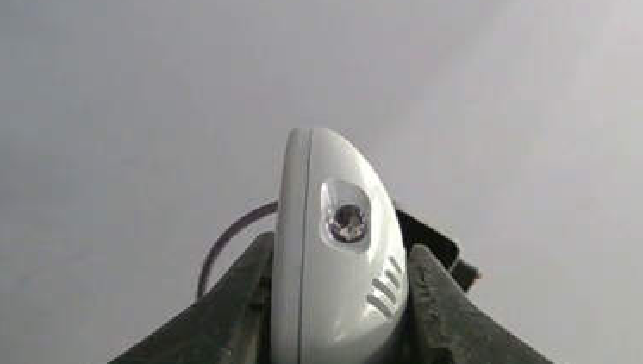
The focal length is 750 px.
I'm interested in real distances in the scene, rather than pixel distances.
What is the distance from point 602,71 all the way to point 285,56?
0.345 m

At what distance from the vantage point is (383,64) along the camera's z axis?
29.98 inches

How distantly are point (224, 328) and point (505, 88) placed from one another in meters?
0.726

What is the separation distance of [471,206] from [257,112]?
0.823ft

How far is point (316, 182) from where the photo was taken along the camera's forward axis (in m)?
0.114

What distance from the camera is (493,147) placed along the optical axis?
79.5 cm

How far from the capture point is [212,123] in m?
0.752

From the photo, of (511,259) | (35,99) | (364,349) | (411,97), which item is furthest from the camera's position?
(511,259)

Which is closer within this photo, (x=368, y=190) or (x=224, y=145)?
(x=368, y=190)

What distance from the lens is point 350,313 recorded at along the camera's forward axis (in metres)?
0.105

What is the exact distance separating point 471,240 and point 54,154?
440mm

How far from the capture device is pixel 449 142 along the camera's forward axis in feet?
2.582

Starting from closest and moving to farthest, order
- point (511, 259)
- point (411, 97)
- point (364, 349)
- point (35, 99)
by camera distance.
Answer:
point (364, 349) → point (35, 99) → point (411, 97) → point (511, 259)

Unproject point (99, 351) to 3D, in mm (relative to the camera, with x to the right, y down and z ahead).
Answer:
(-229, 174, 785)

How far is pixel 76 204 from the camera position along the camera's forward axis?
2.462ft

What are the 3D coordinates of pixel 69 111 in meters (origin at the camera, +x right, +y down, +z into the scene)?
(-0.243, -0.069, 0.731)

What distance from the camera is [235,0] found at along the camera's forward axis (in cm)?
73.0

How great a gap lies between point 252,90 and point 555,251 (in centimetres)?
38.1

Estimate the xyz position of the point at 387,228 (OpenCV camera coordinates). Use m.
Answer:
(0.010, 0.007, 0.114)

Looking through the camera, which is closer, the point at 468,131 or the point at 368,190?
the point at 368,190

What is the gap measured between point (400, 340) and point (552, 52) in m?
0.731

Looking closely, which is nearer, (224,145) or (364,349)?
(364,349)

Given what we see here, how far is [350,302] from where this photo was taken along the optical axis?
0.346 ft
